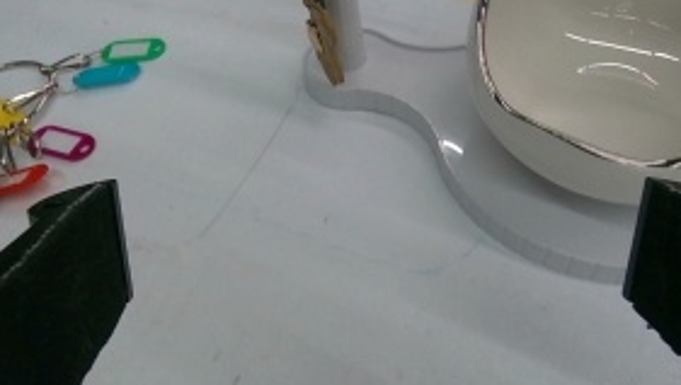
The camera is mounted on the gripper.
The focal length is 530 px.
Identify whichever of the point at x=245, y=139 and the point at x=158, y=277 lies farther from the camera.
Answer: point at x=245, y=139
What's the straight distance from the point at x=350, y=282 over to the bowl near x=655, y=35? In cm, please. Leave out the unit.
Answer: 18.5
What distance is the bowl near x=655, y=35 from the camera at? In cm, please. Leave out the unit.
Answer: 25.0
Estimate the distance between the camera and the point at x=168, y=320. In cm, please. Leave out the unit.
Answer: 24.9
Estimate how far from the lens the point at x=325, y=52 is. In cm, please. Leave out the unit.
Answer: 28.6
Between the point at x=168, y=320 and the point at x=325, y=52, how far is it? In cm, please. Leave out the unit.
Answer: 16.1
How far is the point at x=350, y=282 from where the picture was taken? In cm, please. Leave out the unit.
Answer: 24.9
please estimate depth for the point at x=425, y=27
In cm, please. Leave out the unit.
Answer: 34.5
